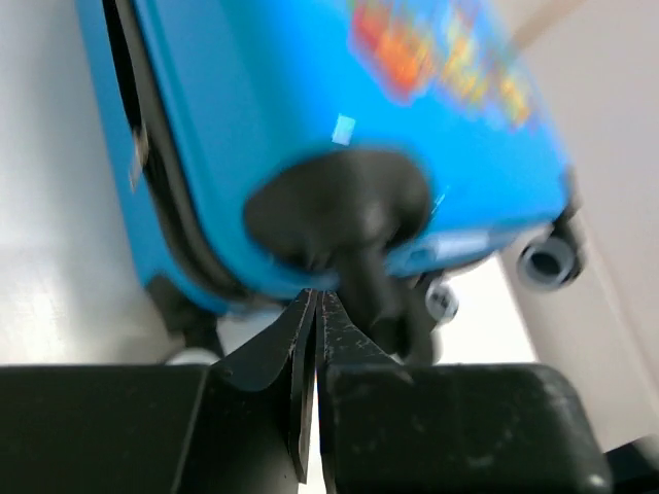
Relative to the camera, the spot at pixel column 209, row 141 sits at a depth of one hundred ninety-four millimetres.
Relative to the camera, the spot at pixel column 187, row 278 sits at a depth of two hundred twenty-six millimetres.
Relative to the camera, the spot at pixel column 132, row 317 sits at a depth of two hundred ninety-four millimetres.
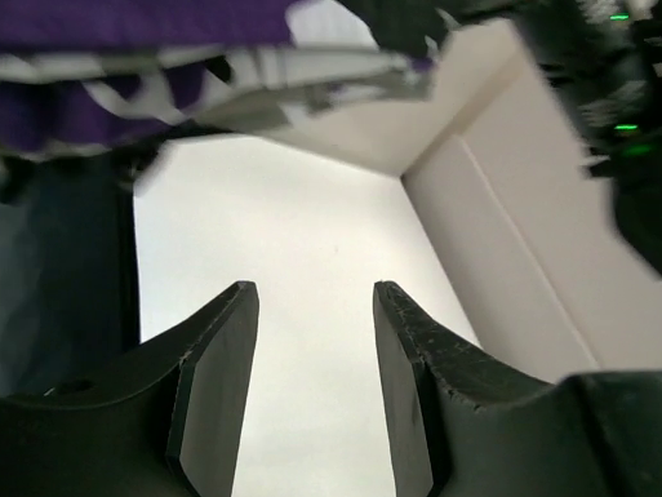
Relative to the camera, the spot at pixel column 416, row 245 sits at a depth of nine hundred forty-nine millimetres.
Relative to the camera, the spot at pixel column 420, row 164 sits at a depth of one thousand seventy-seven millimetres.
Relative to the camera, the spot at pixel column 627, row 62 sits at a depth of two hundred sixty-six millimetres.
